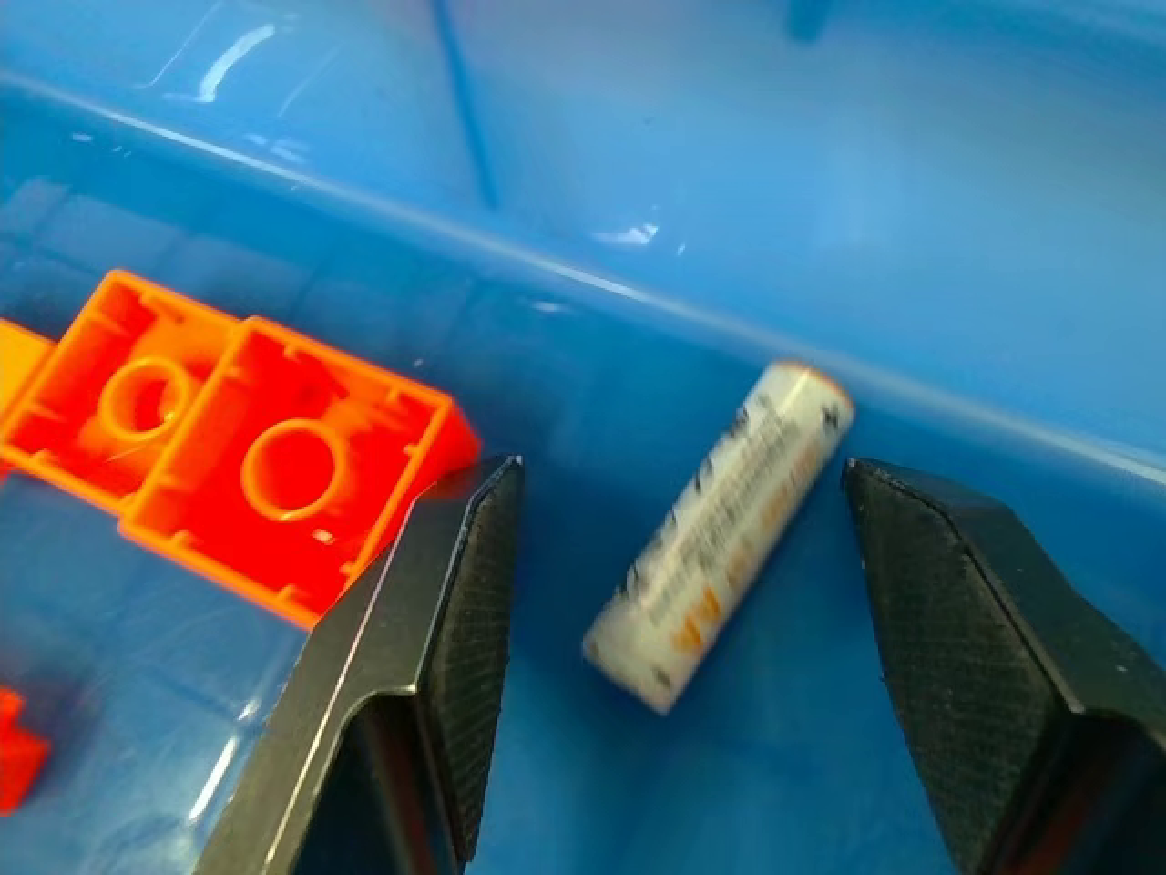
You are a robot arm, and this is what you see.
The orange bricks sits toward which compass direction, east or west, if this photo was taken with the camera level and looking north?
(a) east (b) west
Answer: b
If this image were split down the middle into two tiles, which tile would lack the orange bricks, left or right?
(a) right (b) left
Answer: a
